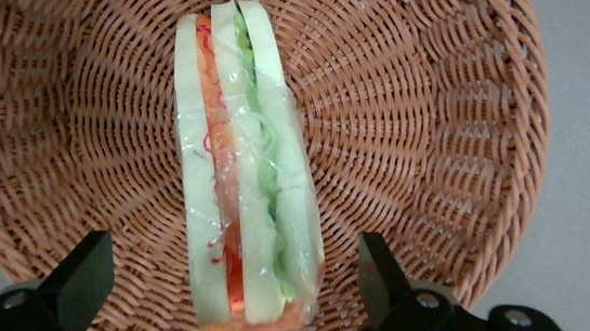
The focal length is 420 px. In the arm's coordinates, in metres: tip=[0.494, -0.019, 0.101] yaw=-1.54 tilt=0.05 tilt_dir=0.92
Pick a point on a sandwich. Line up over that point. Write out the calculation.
Sandwich: at (239, 184)
Spot straight below the gripper: (239, 238)
Error right in the picture ≈ 0.002 m
Error up in the picture ≈ 0.023 m
Picture right, in the arm's axes = (cos(yaw), sin(yaw)) = (cos(-1.54), sin(-1.54)) = (0.031, -1.000)
Picture up, in the arm's axes = (-sin(yaw), cos(yaw)) = (1.000, 0.031)
Move = error right · picture right + error up · picture up = 0.002 · (0.031, -1.000) + 0.023 · (1.000, 0.031) = (0.023, -0.001) m
Goal = tip + move = (0.494, -0.019) + (0.023, -0.001) = (0.517, -0.020) m
Length of the move = √(0.023² + (-0.001)²) = 0.023 m
Lined up already (within 0.02 m)? 0.023 ≥ 0.02, so no
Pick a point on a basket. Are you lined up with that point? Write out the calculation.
Basket: at (419, 55)
Spot straight below the gripper: (239, 238)
Error right in the picture ≈ 0.094 m
Error up in the picture ≈ 0.068 m
Picture right, in the arm's axes = (cos(yaw), sin(yaw)) = (cos(-1.54), sin(-1.54)) = (0.031, -1.000)
Picture up, in the arm's axes = (-sin(yaw), cos(yaw)) = (1.000, 0.031)
Move = error right · picture right + error up · picture up = 0.094 · (0.031, -1.000) + 0.068 · (1.000, 0.031) = (0.071, -0.092) m
Goal = tip + move = (0.494, -0.019) + (0.071, -0.092) = (0.565, -0.111) m
Length of the move = √(0.071² + (-0.092)²) = 0.116 m
Lined up (within 0.02 m)? 0.116 ≥ 0.02, so no
